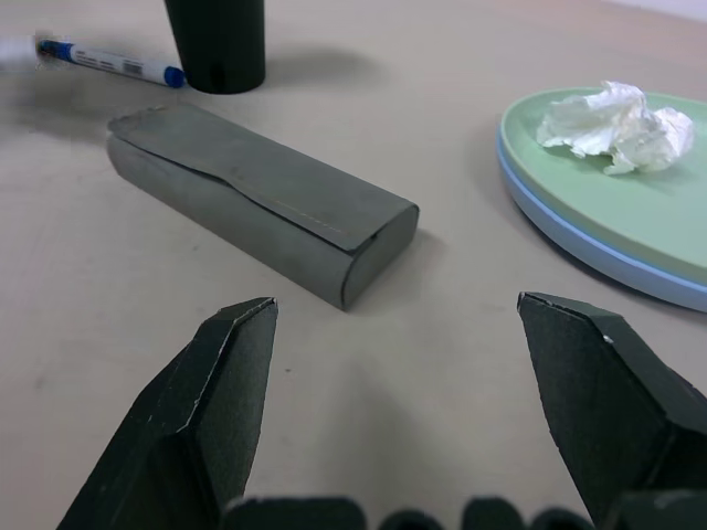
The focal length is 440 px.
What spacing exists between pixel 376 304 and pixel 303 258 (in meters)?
0.035

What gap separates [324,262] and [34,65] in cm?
30.5

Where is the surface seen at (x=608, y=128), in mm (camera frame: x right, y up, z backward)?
(136, 71, -227)

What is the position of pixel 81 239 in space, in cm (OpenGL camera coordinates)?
(-12.2, 1.2, -19.8)

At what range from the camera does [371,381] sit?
0.154 m

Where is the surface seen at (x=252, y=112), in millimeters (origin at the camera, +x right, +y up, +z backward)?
(-62, 100, -285)

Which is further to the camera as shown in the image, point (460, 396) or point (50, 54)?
point (50, 54)

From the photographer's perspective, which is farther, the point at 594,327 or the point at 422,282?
the point at 422,282

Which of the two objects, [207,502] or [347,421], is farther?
[347,421]

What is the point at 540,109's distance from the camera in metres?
0.257

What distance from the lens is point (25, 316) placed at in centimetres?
16.6

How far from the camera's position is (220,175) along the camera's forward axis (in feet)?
0.610

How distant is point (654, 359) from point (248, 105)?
0.916 ft

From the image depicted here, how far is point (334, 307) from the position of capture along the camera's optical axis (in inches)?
6.91

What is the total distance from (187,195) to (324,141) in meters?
0.098

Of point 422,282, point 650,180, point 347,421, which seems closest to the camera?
point 347,421

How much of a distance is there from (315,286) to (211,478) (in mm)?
113

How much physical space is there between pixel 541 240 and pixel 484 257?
0.034m

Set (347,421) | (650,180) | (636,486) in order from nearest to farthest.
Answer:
(636,486) < (347,421) < (650,180)

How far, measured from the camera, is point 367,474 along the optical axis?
0.129m

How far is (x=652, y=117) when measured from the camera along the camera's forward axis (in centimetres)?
21.6

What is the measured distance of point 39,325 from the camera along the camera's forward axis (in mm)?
164

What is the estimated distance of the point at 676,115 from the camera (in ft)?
0.728
